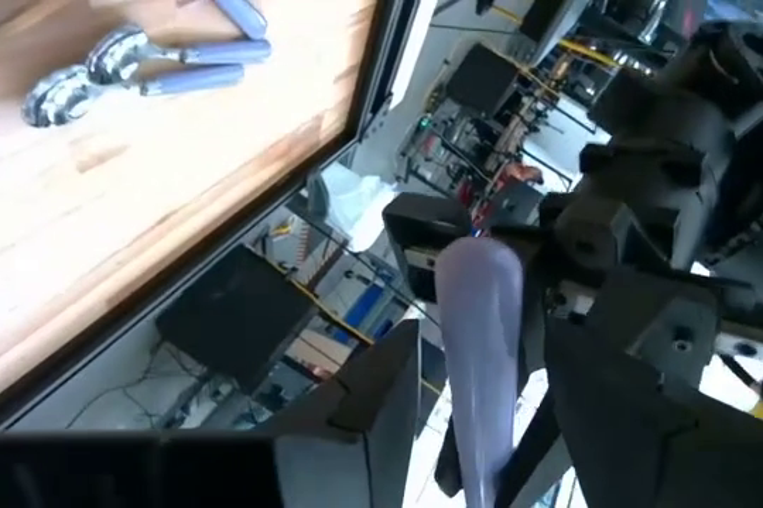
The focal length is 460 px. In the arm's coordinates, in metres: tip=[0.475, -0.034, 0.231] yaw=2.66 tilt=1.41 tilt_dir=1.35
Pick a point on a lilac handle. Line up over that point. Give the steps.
Lilac handle: pixel (481, 325)
Spot straight below the gripper: left of the image
Offset right in the image ≈ 0.002 m
Offset up in the image ≈ 0.013 m
Image right, in the arm's axes = (cos(yaw), sin(yaw)) = (cos(2.66), sin(2.66)) = (-0.886, 0.463)
Image up, in the arm's axes = (-sin(yaw), cos(yaw)) = (-0.463, -0.886)
Move = offset right × image right + offset up × image up = 0.002 × (-0.886, 0.463) + 0.013 × (-0.463, -0.886) = (-0.008, -0.011) m
New position = tip + move = (0.475, -0.034) + (-0.008, -0.011) = (0.467, -0.045) m
Length of the move = √((-0.008)² + (-0.011)²) = 0.014 m
Lined up before moving (within 0.02 m)? 0.014 < 0.02, so yes
